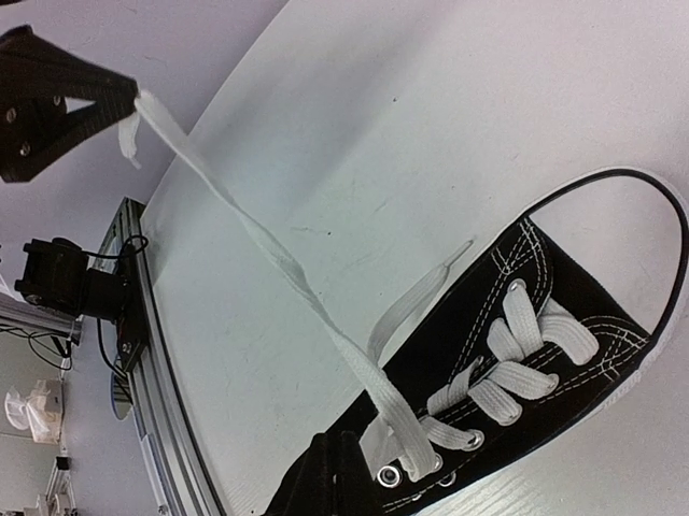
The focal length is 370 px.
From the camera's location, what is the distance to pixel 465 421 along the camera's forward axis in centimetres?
11.1

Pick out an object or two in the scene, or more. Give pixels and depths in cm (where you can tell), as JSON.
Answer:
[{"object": "lace", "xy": [295, 273]}, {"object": "shoe", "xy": [581, 312], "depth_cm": 10.8}, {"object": "tabletop", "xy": [356, 141], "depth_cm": 26.8}]

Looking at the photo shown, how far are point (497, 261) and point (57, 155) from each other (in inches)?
8.38

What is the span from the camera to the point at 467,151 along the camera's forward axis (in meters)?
0.205

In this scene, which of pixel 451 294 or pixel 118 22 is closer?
pixel 451 294

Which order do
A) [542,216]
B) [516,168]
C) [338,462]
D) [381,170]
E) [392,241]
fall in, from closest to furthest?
[338,462] < [542,216] < [516,168] < [392,241] < [381,170]

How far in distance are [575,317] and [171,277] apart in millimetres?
405

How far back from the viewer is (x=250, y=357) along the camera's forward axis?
27.6 centimetres

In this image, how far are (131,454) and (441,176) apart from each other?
44.0cm

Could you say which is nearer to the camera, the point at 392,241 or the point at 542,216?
the point at 542,216

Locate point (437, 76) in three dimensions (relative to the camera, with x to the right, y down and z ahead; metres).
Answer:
(0.072, -0.129, 0.236)

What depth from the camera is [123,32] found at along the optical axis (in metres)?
0.392

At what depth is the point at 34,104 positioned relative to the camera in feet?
0.431

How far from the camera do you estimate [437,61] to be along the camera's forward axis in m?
0.240

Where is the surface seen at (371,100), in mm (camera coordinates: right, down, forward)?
(28, -124, 272)

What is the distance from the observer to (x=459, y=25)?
0.236 m

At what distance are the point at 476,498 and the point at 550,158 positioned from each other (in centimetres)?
17.7

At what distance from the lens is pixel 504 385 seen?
109 millimetres
